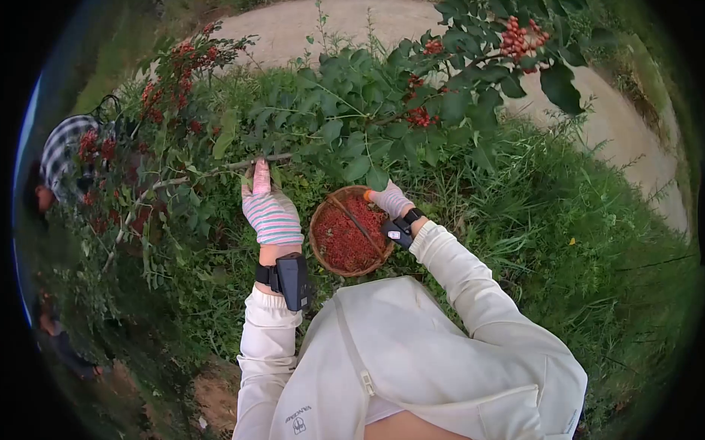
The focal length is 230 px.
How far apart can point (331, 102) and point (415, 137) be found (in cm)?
10.0

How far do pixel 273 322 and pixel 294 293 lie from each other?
6.8 cm

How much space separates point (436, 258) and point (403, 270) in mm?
847

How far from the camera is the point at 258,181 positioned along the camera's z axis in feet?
0.95

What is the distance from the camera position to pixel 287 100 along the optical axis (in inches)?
10.53

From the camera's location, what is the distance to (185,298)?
1.09m

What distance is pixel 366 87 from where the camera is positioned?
232mm

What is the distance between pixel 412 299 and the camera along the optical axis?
391 millimetres

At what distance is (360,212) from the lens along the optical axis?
1.18m

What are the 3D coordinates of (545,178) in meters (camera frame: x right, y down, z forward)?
(1.076, -0.227, 0.942)

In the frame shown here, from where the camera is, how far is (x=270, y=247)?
11.27 inches

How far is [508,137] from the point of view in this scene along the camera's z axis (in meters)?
0.98

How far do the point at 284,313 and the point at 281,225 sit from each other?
0.401 feet

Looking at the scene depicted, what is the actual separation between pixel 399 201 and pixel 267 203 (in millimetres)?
294

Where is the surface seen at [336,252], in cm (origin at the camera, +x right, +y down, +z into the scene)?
(-7.9, 16.5, 116.1)

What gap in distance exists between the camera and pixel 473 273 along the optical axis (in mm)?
348

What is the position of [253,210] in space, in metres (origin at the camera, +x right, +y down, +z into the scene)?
(-0.132, -0.012, 0.287)

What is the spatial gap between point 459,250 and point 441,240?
0.140ft
